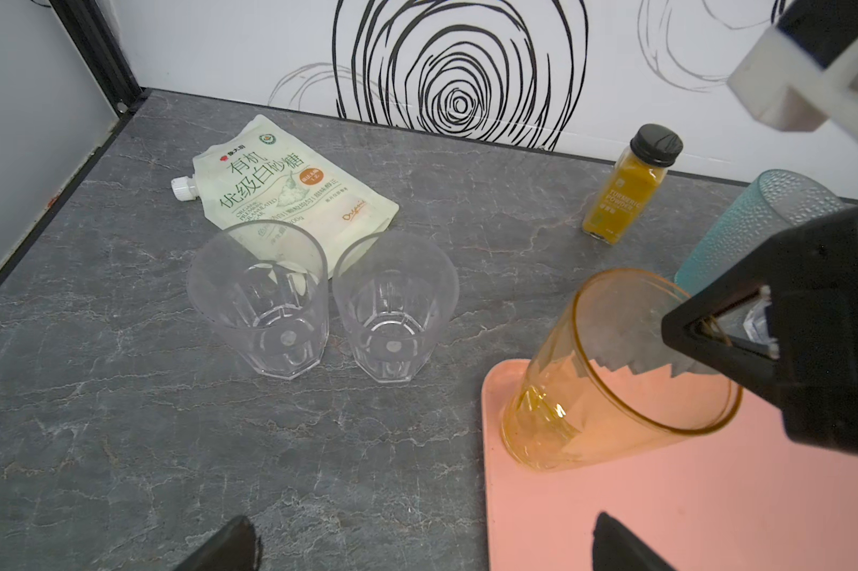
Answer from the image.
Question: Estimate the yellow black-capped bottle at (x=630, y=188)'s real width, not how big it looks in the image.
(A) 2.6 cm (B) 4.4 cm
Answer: (B) 4.4 cm

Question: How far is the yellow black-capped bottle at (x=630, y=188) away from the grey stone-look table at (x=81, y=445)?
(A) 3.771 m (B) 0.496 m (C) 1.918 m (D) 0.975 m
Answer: (B) 0.496 m

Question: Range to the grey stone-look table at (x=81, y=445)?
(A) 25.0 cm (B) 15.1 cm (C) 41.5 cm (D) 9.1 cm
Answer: (A) 25.0 cm

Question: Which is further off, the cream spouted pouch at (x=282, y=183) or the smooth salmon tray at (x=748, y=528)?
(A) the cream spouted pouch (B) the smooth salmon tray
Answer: (A) the cream spouted pouch

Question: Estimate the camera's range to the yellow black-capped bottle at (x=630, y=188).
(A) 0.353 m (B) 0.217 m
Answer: (A) 0.353 m

